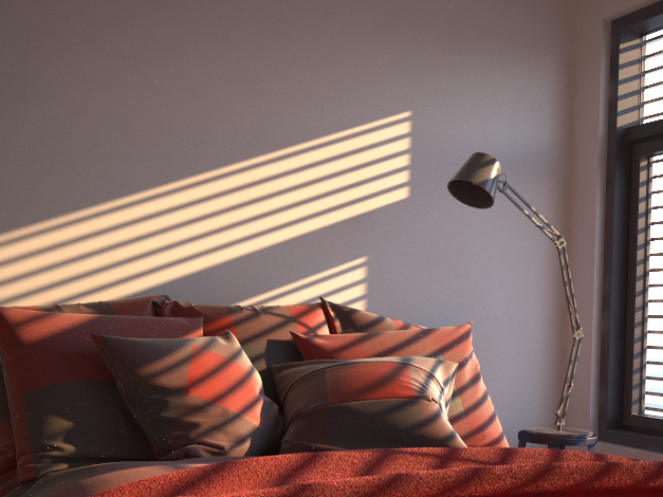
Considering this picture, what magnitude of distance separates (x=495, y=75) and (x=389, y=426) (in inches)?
82.7

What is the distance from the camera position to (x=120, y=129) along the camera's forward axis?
12.0 ft

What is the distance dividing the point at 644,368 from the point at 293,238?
171 centimetres

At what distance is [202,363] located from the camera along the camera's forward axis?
2970 mm

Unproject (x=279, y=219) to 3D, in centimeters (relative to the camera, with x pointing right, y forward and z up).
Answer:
(-21, 389, 12)

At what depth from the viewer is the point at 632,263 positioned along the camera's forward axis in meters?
4.24

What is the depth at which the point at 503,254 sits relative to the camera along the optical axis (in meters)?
4.32

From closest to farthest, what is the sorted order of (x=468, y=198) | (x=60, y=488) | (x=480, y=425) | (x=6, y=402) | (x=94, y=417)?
(x=60, y=488)
(x=94, y=417)
(x=6, y=402)
(x=480, y=425)
(x=468, y=198)

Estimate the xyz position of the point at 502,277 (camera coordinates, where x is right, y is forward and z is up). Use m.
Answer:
(0.79, 4.31, -0.13)

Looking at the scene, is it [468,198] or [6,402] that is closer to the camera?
[6,402]

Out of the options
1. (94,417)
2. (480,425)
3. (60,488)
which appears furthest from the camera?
(480,425)

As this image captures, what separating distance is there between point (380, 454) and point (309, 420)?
69 cm

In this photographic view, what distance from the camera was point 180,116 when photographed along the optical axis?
3.75 meters

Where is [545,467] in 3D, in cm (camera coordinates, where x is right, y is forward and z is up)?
(46, 198, -47)

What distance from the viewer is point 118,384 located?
9.42 feet

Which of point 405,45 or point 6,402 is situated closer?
point 6,402

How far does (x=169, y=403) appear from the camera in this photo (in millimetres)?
2788

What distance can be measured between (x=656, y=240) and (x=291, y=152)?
1680 millimetres

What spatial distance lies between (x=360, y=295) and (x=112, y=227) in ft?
3.50

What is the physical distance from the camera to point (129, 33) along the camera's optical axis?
3.70 meters

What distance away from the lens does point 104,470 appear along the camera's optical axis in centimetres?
255

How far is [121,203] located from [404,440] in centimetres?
151

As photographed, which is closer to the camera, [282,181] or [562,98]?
[282,181]
